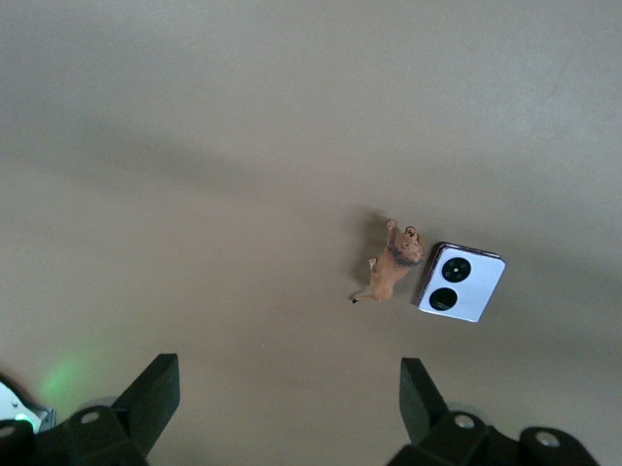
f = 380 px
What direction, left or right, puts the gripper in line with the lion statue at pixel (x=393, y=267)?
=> right
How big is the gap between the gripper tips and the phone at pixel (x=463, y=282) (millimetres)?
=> 311 mm
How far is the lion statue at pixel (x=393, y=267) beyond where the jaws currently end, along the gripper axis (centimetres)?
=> 21 cm
